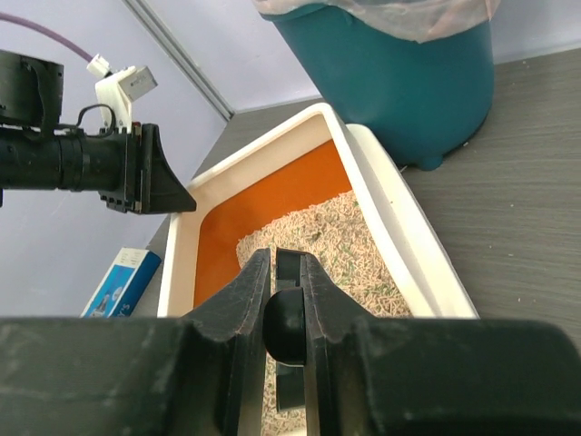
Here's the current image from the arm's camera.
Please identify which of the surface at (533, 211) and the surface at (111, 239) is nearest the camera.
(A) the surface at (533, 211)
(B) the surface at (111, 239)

A

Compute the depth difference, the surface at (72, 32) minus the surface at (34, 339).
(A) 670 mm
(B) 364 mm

A

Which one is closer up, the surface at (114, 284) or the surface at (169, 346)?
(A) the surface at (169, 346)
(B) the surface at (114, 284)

A

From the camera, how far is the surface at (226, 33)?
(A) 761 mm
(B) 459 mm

A

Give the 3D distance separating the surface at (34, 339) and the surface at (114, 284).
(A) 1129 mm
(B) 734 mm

B

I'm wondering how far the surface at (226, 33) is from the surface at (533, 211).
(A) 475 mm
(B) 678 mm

B

